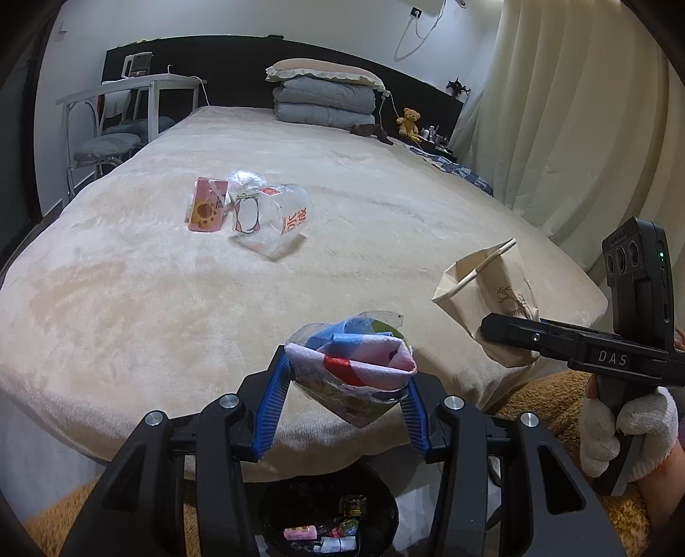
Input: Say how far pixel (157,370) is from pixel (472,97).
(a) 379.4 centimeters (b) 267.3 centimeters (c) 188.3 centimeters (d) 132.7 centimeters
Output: (b) 267.3 centimeters
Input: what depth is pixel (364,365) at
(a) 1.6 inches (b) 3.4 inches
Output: (b) 3.4 inches
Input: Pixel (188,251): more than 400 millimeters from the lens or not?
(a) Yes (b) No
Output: (b) No
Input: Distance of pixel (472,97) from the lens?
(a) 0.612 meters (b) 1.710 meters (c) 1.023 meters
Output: (b) 1.710 meters
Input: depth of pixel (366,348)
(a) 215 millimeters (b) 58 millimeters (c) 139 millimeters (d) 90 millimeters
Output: (d) 90 millimeters
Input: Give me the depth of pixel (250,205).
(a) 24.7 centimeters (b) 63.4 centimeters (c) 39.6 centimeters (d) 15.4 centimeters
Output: (a) 24.7 centimeters
